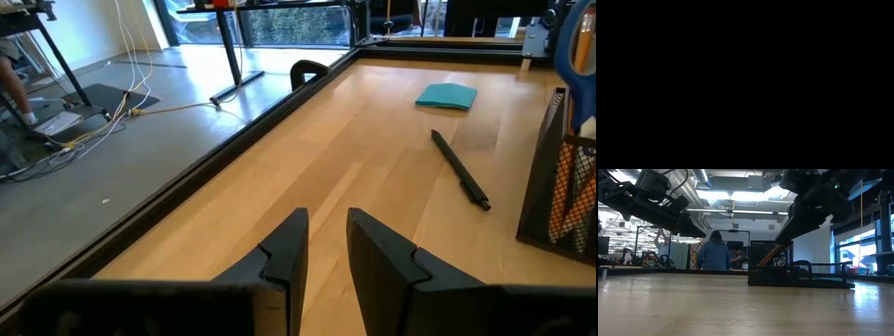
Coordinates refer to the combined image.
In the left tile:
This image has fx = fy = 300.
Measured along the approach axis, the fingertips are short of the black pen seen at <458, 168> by 8.2 inches.
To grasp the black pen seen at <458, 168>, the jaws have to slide right.
